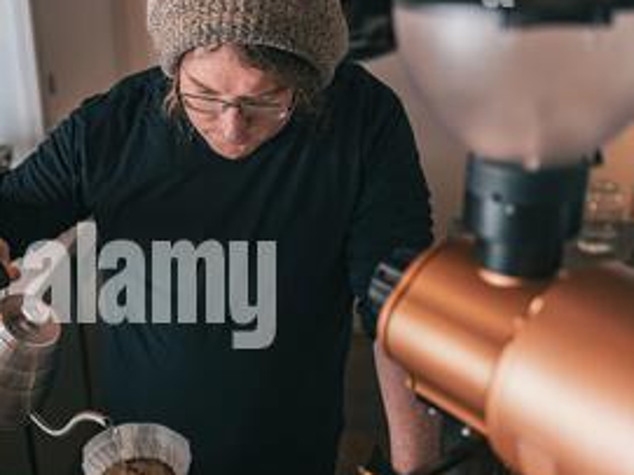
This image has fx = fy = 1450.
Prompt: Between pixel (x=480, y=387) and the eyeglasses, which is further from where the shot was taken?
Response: the eyeglasses

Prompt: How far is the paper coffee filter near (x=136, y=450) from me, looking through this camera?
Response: 1.44 m

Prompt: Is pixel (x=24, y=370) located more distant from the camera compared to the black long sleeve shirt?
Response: no

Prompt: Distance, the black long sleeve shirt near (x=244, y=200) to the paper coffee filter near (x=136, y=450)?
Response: 0.42 m

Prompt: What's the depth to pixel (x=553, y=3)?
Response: 0.93 m

